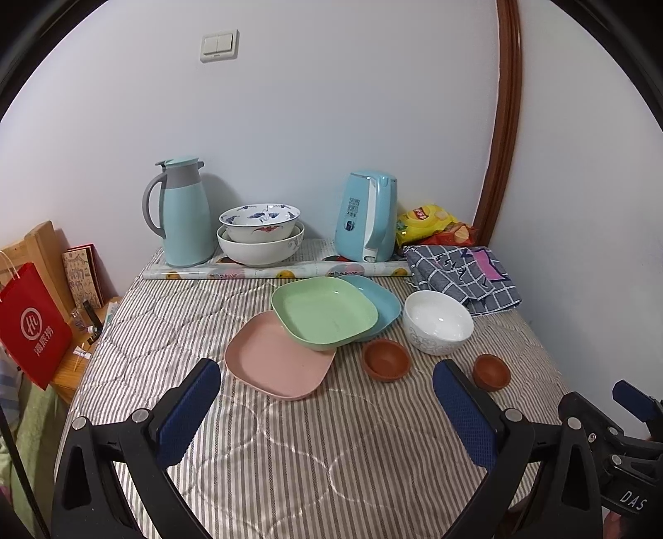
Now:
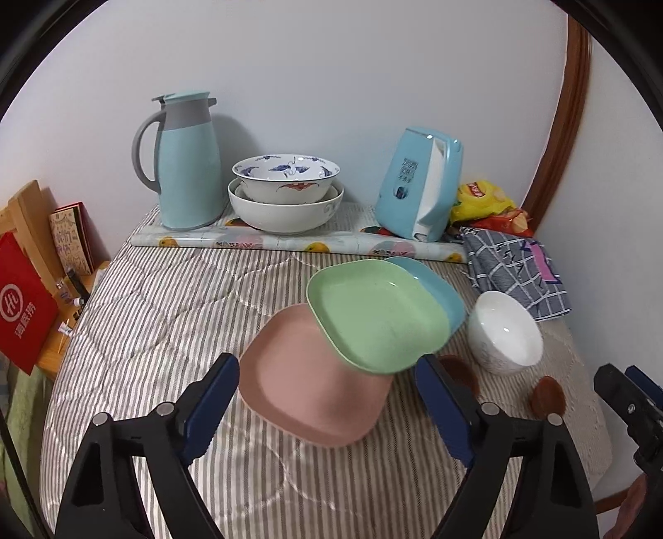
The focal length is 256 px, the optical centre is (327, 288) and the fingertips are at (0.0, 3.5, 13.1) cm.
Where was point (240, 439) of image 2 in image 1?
[227, 402]
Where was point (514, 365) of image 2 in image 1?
[439, 341]
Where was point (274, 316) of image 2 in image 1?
[250, 320]
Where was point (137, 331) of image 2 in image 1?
[152, 337]
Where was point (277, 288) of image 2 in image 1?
[255, 304]
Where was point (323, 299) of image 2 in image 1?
[285, 306]
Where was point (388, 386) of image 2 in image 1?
[331, 358]
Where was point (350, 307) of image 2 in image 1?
[305, 310]
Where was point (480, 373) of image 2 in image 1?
[419, 355]
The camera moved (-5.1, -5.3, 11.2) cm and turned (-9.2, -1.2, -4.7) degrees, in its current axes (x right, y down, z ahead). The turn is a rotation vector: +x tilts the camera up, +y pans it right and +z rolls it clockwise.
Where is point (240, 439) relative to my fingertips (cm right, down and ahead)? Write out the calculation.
In image 1: (227, 402)
Lens distortion: too large to triangulate
Depth ~ 19.7 cm
Right of the camera ~ -8.0 cm
Down from the camera ~ 14.0 cm
From the fingertips = (right, down, depth) - fingertips = (-8.0, 14.0, 19.7) - (0.0, 3.5, 13.1) = (-8.0, 10.5, 6.6) cm
Between the fingers? no
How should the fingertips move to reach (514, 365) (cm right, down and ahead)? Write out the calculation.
In image 1: (439, 341)
Lens distortion: too large to triangulate
Depth ~ 22.2 cm
Right of the camera ~ 21.2 cm
Down from the camera ~ 8.7 cm
From the fingertips = (right, down, depth) - fingertips = (21.2, 8.7, 22.2) - (0.0, 3.5, 13.1) = (21.2, 5.2, 9.1) cm
Between the fingers? no
